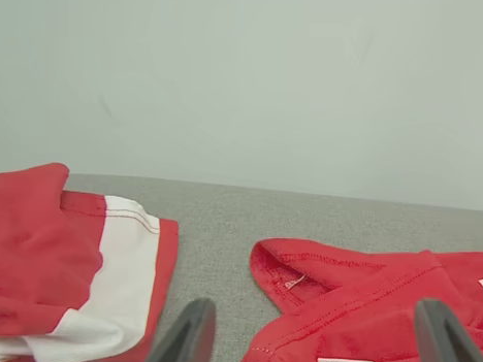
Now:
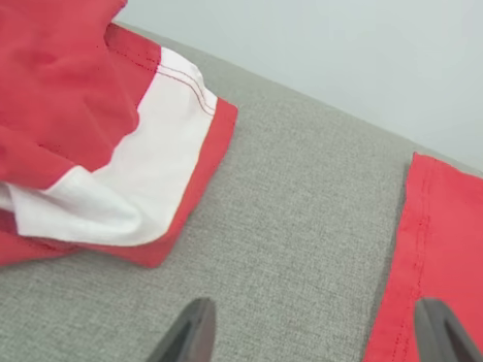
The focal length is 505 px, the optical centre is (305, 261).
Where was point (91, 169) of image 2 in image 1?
[78, 307]
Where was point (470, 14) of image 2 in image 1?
[349, 78]
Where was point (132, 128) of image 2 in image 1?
[99, 266]
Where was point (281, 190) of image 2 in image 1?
[225, 274]
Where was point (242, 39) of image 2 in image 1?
[170, 152]
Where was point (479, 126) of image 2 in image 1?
[389, 161]
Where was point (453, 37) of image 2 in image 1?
[342, 99]
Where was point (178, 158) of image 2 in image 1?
[139, 276]
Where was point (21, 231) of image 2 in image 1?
out of view
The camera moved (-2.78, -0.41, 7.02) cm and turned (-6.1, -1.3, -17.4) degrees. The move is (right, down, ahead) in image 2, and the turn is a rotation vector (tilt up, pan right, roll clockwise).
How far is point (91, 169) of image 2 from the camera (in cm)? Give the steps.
In image 1: (78, 307)
Lens distortion: small
With the camera's turn undone = (78, 307) rotated by (6.1, 1.3, 17.4) degrees = (96, 186)
Shift in y = 186 − 169 = 17 px
Pixels from centre = 186 − 261 = -75 px
Depth = (focal length × move down − pixels from centre × move ahead) ÷ shift = (505 × (-0.41) − (-75) × 7.02) ÷ 17 = (-207.05 − (-526.5)) ÷ 17 = 319.45 ÷ 17 = 18.8 cm
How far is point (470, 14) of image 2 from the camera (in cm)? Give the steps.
In image 1: (349, 78)
Lens distortion: small
With the camera's turn undone = (349, 78) rotated by (6.1, 1.3, 17.4) degrees = (426, 39)
Shift in x = 426 − 470 = -44 px
Pixels from centre = 426 − 305 = 121 px
Depth = (focal length × move right − pixels from centre × move ahead) ÷ shift = (505 × (-2.78) − 121 × 7.02) ÷ (-44) = (-1403.9 − 849.42) ÷ (-44) = -2253.32 ÷ (-44) = 51.2 cm
